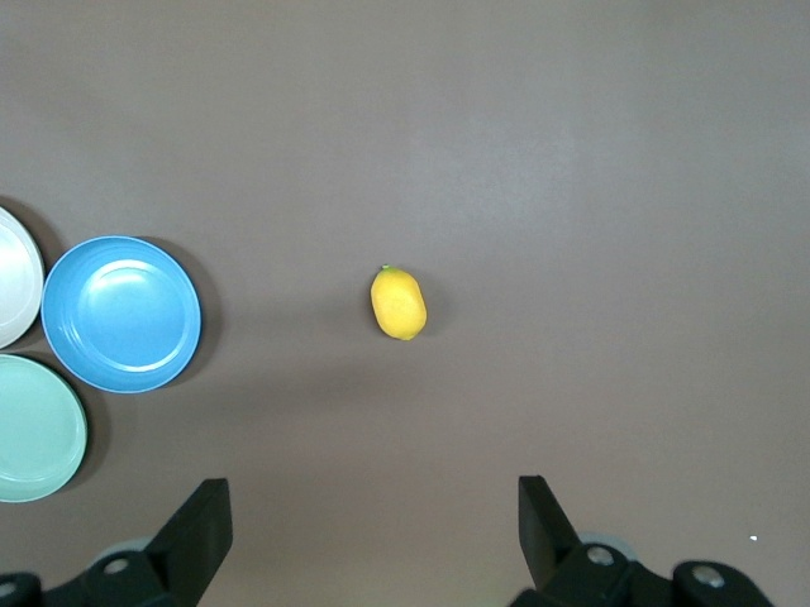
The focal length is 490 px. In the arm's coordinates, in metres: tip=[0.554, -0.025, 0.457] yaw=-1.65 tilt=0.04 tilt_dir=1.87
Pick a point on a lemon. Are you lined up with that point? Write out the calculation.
Lemon: pixel (398, 302)
Going straight down, the gripper lands at: (407, 312)
Error right in the image ≈ -0.010 m
Error up in the image ≈ 0.011 m
Image right, in the arm's axes = (cos(yaw), sin(yaw)) = (cos(-1.65), sin(-1.65)) = (-0.079, -0.997)
Image up, in the arm's axes = (-sin(yaw), cos(yaw)) = (0.997, -0.079)
Move = error right · image right + error up · image up = -0.010 · (-0.079, -0.997) + 0.011 · (0.997, -0.079) = (0.012, 0.009) m
New position = tip + move = (0.554, -0.025) + (0.012, 0.009) = (0.566, -0.016) m
Length of the move = √(0.012² + 0.009²) = 0.015 m
Lined up (within 0.02 m)? 0.015 < 0.02, so yes
